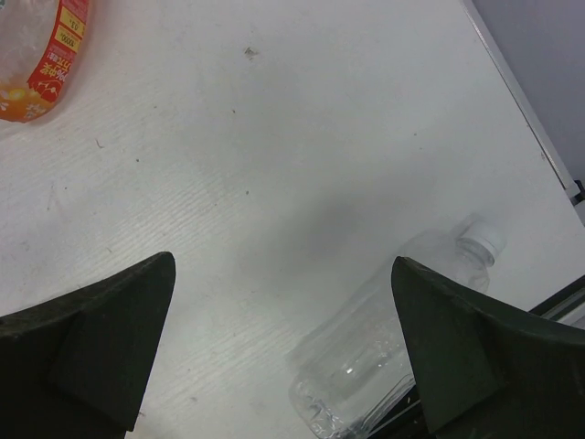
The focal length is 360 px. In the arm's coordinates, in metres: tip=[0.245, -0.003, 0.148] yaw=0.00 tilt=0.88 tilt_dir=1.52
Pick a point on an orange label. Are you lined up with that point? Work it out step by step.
Orange label: at (57, 64)
Spot straight below the gripper: (275, 241)
Gap right in the image ≈ -0.159 m
Gap up in the image ≈ 0.129 m
Image right, in the arm's axes = (cos(yaw), sin(yaw)) = (cos(0.00), sin(0.00)) = (1.000, 0.000)
Image up, in the arm's axes = (-sin(yaw), cos(yaw)) = (0.000, 1.000)
Move = gap right * image right + gap up * image up = -0.159 * (1.000, 0.000) + 0.129 * (0.000, 1.000) = (-0.159, 0.129) m
Goal = tip + move = (0.245, -0.003) + (-0.159, 0.129) = (0.086, 0.126) m
Length of the move = sqrt((-0.159)^2 + 0.129^2) = 0.205 m
Lined up (within 0.02 m)? 0.205 >= 0.02, so no
